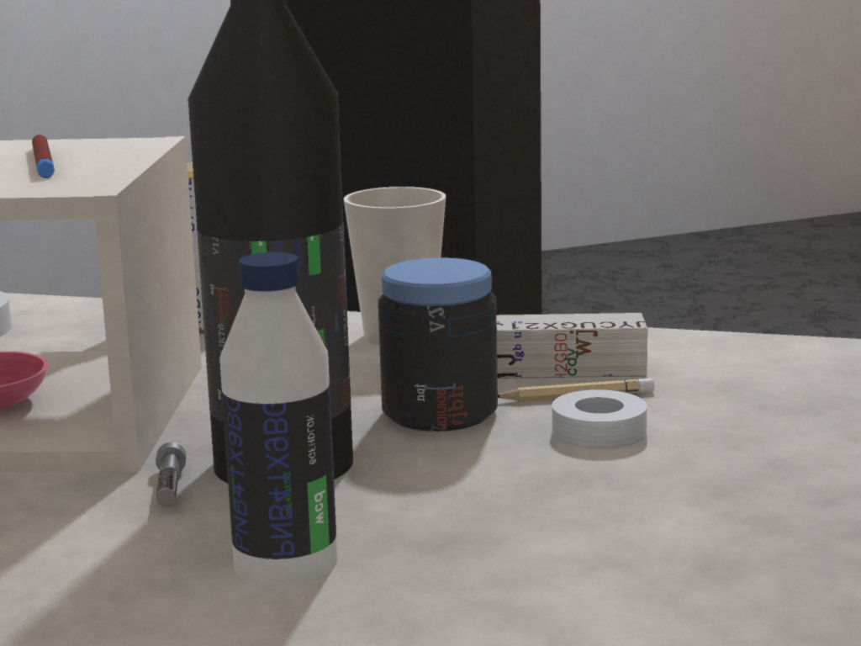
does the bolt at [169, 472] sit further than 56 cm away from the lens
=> Yes.
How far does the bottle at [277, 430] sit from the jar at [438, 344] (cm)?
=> 23.4 cm.
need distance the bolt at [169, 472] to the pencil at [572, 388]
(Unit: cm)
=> 30.0 cm.
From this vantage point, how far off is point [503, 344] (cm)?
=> 111.1 cm.
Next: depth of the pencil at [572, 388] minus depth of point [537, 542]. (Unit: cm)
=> 22.4 cm.
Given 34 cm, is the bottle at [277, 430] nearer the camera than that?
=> No.
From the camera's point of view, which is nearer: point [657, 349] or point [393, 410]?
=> Point [393, 410].
